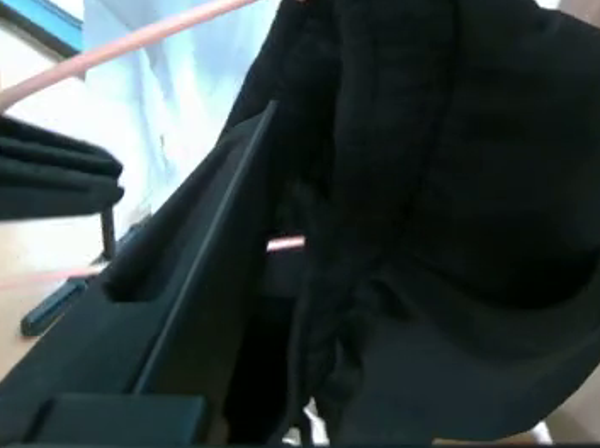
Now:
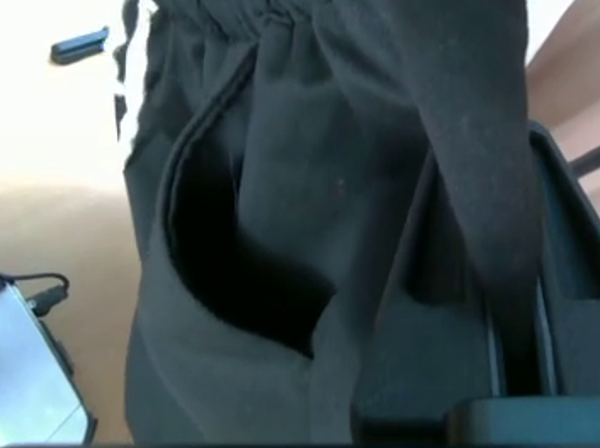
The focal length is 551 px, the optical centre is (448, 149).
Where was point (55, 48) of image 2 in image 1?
[25, 322]
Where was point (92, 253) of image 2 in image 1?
out of view
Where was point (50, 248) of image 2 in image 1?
out of view
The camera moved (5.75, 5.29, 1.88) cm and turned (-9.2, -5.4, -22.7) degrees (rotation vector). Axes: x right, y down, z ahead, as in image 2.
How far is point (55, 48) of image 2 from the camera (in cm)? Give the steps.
In image 1: (25, 322)
Lens distortion: too large to triangulate
Depth by eye ≈ 111.1 cm
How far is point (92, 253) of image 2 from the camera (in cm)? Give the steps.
In image 1: out of view, so can't triangulate
Depth by eye ≈ 102.9 cm
